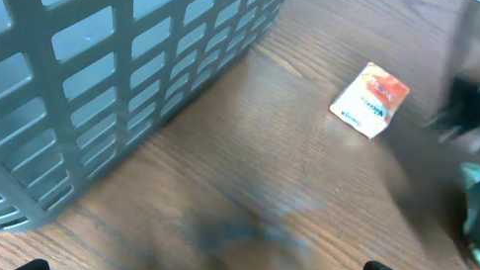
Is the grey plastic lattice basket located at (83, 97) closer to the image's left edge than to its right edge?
yes
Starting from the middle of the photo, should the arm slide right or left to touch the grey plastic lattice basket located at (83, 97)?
left
